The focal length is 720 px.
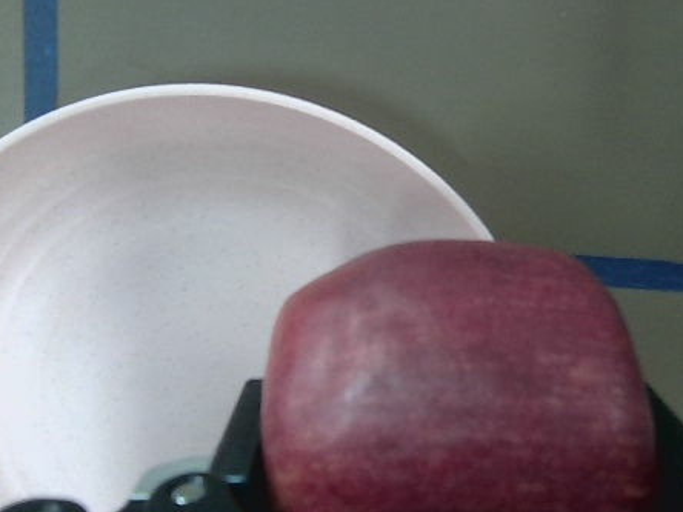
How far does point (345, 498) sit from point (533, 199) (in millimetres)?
136

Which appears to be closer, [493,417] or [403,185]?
[493,417]

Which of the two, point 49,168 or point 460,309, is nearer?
point 460,309

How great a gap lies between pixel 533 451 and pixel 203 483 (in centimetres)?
5.3

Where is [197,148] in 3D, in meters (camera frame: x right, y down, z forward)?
(-0.041, -0.031, 0.210)

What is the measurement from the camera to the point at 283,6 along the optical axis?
0.21 meters

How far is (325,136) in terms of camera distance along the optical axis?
0.654ft

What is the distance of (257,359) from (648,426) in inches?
5.28

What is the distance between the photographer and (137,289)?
0.23 meters

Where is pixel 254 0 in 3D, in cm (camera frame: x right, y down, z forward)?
(-2.6, -7.6, 21.5)

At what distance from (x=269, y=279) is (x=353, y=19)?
3.27 inches

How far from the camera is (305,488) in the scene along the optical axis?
116 mm

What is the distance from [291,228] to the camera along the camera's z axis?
222 millimetres

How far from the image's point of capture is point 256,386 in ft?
0.52

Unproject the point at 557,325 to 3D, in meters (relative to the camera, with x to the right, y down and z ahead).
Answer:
(0.039, 0.012, 0.128)

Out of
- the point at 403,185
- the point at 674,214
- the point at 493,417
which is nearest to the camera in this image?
the point at 493,417

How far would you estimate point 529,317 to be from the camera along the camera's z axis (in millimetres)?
128

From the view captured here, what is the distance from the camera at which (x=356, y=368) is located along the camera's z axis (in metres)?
0.13

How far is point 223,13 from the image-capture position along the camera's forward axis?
0.22 metres

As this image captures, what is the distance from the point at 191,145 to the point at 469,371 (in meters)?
0.12

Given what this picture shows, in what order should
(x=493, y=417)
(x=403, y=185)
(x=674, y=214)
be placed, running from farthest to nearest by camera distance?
1. (x=674, y=214)
2. (x=403, y=185)
3. (x=493, y=417)

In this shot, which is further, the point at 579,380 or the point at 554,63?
the point at 554,63

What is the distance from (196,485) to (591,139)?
6.44 inches
